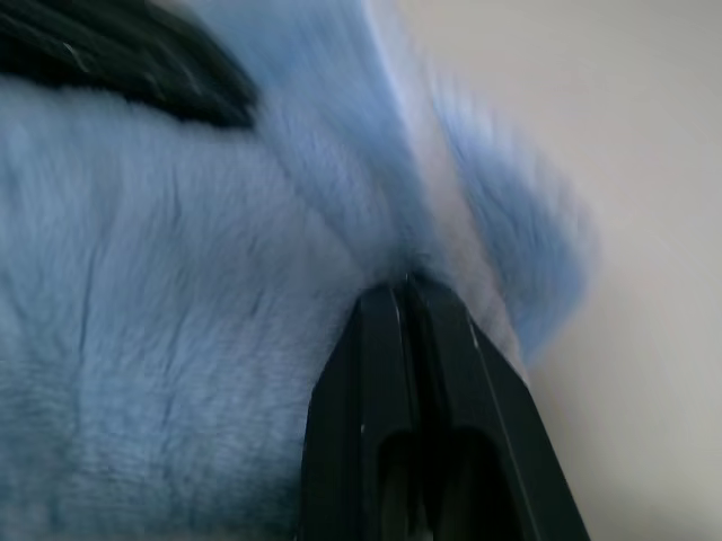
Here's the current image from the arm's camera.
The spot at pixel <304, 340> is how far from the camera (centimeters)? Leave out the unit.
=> 7.6
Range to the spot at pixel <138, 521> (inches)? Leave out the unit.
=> 2.6
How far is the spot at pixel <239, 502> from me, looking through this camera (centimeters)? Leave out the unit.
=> 6.7
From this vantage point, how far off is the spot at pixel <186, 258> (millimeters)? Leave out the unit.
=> 79
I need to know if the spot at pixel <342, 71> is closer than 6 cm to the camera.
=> Nope.
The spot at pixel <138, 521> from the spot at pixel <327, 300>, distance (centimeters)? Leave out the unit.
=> 4.5
